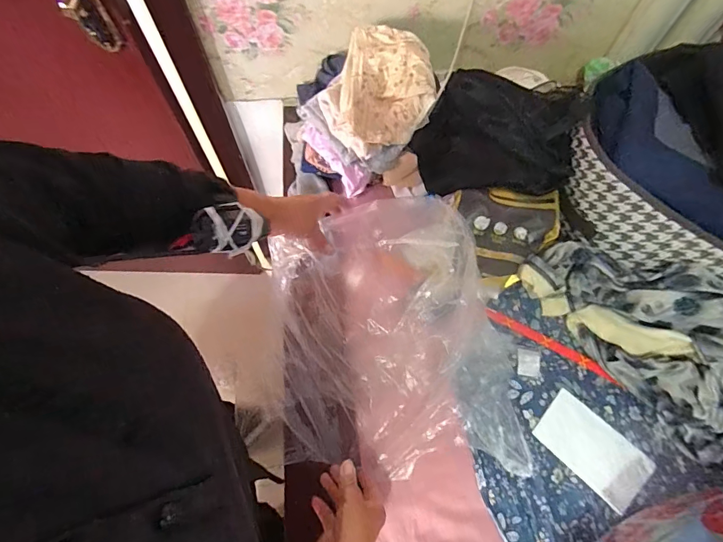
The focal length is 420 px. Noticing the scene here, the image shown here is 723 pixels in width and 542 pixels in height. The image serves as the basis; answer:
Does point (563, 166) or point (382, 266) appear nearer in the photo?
point (382, 266)

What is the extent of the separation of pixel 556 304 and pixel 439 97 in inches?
13.96

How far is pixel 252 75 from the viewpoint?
789 mm

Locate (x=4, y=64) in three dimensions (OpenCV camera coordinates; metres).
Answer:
(-0.594, -0.344, 0.691)

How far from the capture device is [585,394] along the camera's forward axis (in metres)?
0.599

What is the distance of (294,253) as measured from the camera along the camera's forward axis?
0.625m

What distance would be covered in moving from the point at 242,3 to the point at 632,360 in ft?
2.579

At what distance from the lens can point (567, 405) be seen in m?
0.587

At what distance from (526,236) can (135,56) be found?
681 mm

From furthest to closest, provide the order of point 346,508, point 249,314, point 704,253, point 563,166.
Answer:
point 249,314, point 563,166, point 704,253, point 346,508

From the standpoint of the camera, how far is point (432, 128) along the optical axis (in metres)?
0.639

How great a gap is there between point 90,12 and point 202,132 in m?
0.323

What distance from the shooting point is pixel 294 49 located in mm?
740

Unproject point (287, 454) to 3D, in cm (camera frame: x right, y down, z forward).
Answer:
(-9.7, 24.2, 54.8)

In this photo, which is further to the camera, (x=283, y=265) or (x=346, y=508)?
(x=283, y=265)

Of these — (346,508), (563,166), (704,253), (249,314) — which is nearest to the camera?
(346,508)

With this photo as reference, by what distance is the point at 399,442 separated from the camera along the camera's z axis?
1.822 feet

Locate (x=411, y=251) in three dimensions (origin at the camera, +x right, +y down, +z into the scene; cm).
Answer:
(6.3, -2.5, 52.7)

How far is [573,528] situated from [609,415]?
0.158m

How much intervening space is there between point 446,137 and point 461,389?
369 mm

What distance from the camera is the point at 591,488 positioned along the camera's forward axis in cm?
55.5

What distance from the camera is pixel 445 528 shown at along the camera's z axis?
53.0cm

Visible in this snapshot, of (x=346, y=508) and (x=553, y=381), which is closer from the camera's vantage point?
(x=346, y=508)
